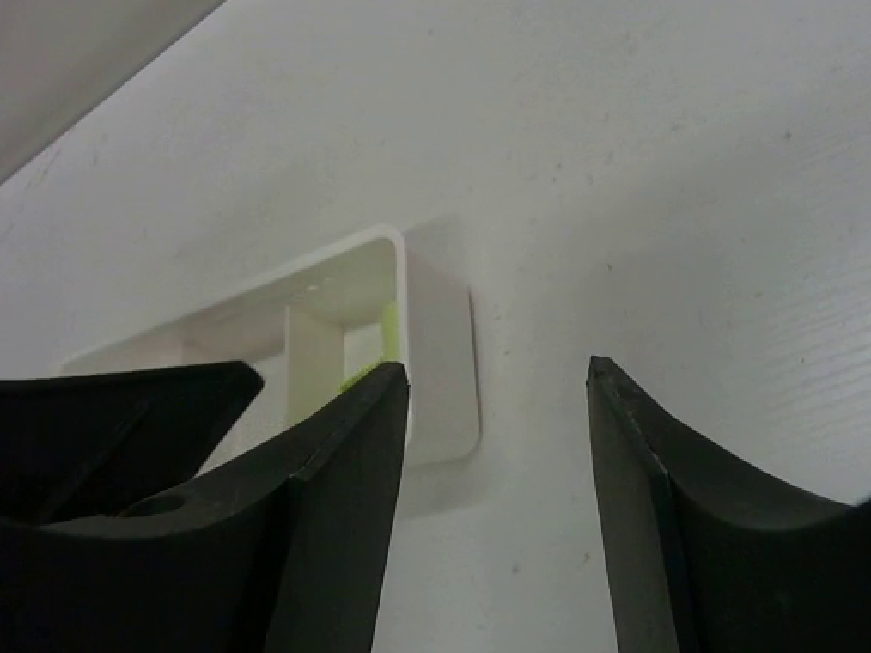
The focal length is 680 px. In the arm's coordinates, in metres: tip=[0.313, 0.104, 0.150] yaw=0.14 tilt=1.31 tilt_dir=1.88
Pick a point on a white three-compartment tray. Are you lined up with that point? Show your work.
White three-compartment tray: at (363, 303)
Going straight down, the gripper lands at: (697, 448)
Offset right in the picture ≈ -0.149 m
Offset up in the picture ≈ 0.081 m
Picture right, in the arm's axes = (cos(yaw), sin(yaw)) = (cos(0.14), sin(0.14)) = (0.990, 0.140)
Picture up, in the arm's axes = (-sin(yaw), cos(yaw)) = (-0.140, 0.990)
Move = offset right × picture right + offset up × picture up = -0.149 × (0.990, 0.140) + 0.081 × (-0.140, 0.990) = (-0.159, 0.059) m
Target = tip + move = (0.313, 0.104) + (-0.159, 0.059) = (0.154, 0.163) m
Length of the move = √((-0.159)² + 0.059²) = 0.170 m
Lined up (within 0.02 m)? 0.170 ≥ 0.02, so no
